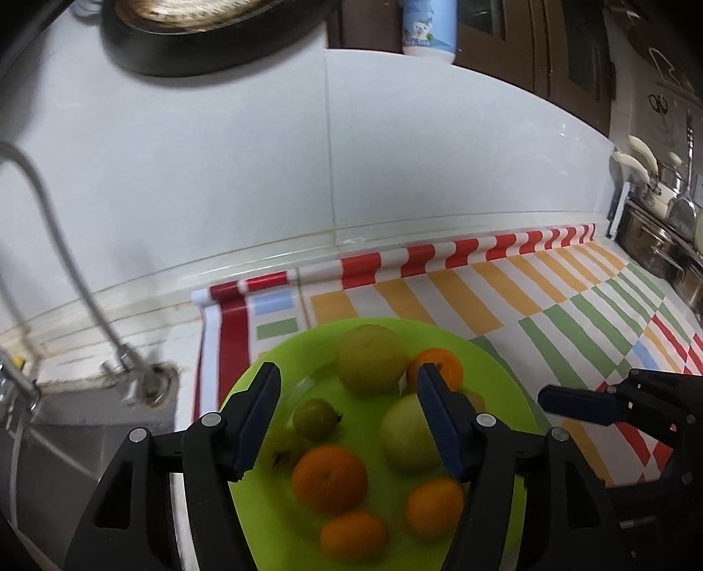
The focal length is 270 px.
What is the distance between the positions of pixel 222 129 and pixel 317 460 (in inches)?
10.03

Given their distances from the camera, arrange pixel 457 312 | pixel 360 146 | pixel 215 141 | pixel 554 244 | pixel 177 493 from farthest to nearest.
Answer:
pixel 554 244, pixel 457 312, pixel 360 146, pixel 215 141, pixel 177 493

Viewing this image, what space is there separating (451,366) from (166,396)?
25.1 cm

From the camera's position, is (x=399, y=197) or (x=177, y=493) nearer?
(x=177, y=493)

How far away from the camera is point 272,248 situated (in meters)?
0.267

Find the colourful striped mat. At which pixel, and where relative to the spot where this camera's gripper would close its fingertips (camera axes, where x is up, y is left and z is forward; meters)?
(548, 307), offset (0.024, -0.245, 0.133)

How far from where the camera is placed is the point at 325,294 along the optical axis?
29.2cm

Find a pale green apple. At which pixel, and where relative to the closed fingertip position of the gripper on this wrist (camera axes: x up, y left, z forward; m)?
(406, 432), offset (-0.037, -0.031, -0.001)

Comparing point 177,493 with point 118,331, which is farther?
point 118,331

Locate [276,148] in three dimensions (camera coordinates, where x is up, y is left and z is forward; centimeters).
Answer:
(13.3, 6.4, 20.7)

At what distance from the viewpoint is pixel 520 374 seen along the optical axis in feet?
0.653

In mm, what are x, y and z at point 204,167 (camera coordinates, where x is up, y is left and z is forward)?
(117, 128, 195)

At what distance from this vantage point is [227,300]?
0.859 ft

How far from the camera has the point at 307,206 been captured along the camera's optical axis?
0.826 feet

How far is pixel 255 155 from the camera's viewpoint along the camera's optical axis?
0.672ft

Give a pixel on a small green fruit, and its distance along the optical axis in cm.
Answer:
(314, 419), 15.6 cm

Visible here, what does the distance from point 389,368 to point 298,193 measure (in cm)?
17.8

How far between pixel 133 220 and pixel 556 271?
1.789 ft

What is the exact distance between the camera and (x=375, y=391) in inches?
7.17

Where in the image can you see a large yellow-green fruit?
(371, 358)

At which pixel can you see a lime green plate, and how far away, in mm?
[489,382], 179 mm

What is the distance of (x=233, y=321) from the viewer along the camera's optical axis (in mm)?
265

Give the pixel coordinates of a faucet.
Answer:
(66, 263)
